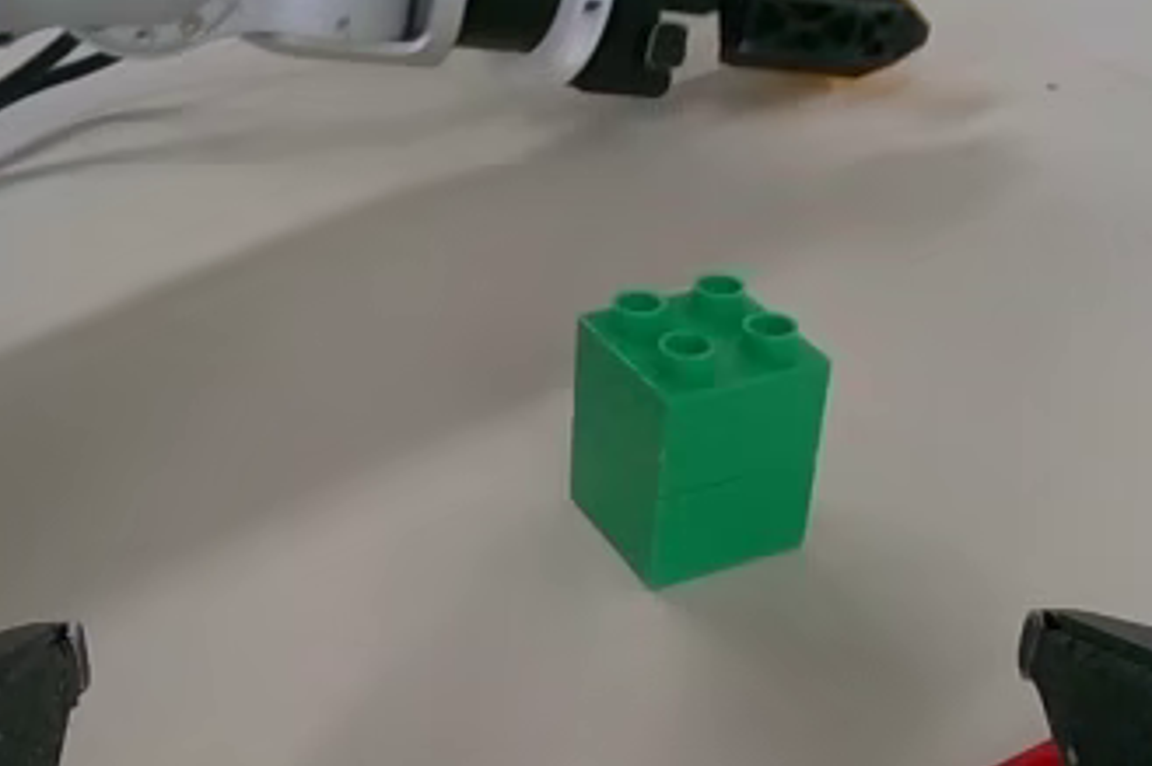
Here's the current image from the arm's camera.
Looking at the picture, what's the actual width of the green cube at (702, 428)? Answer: 44 mm or so.
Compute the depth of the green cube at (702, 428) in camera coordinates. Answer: The green cube at (702, 428) sits about 227 mm away.
